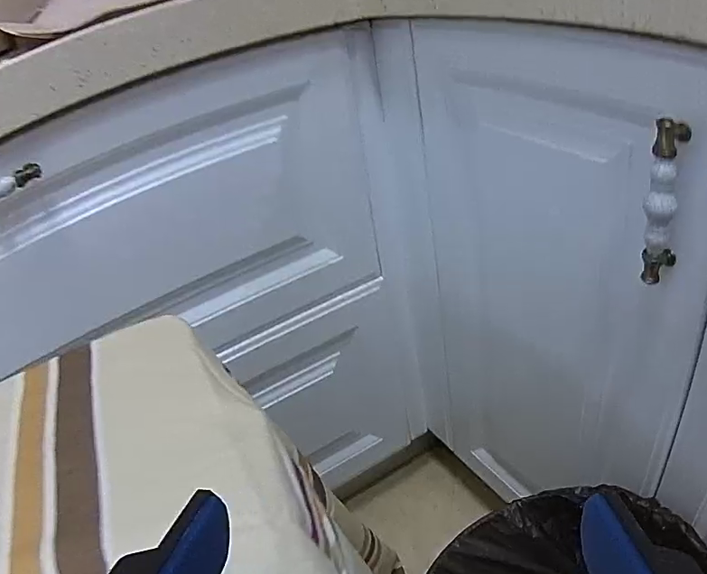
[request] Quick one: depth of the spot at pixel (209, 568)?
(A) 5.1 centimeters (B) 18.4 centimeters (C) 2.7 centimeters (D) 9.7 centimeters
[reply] D
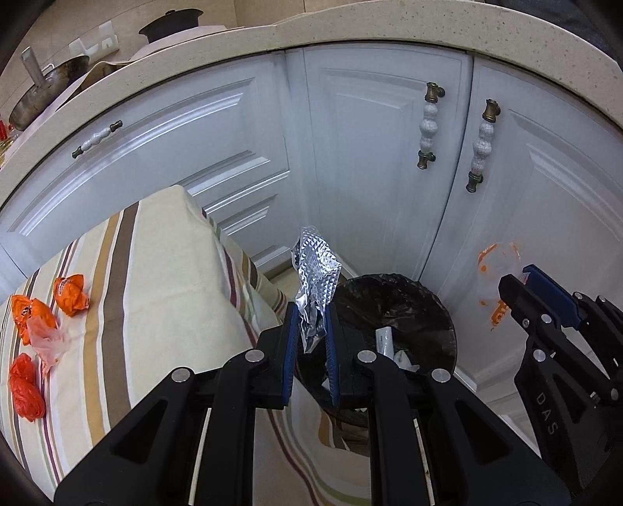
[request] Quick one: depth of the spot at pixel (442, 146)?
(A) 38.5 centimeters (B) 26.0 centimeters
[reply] B
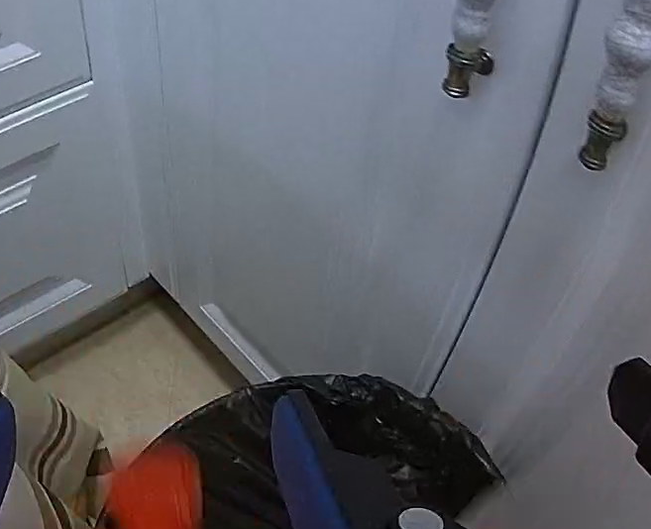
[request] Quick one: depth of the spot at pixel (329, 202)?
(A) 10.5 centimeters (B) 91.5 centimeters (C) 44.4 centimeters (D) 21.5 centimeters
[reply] C
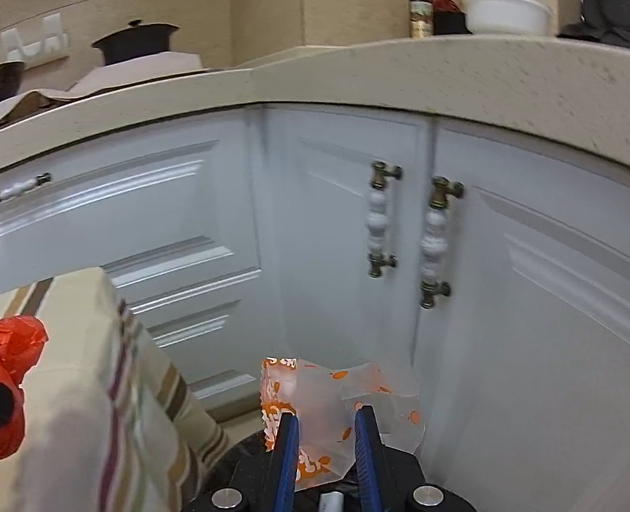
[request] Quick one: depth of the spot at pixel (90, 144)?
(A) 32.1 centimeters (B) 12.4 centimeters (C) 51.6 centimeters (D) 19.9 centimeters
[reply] C
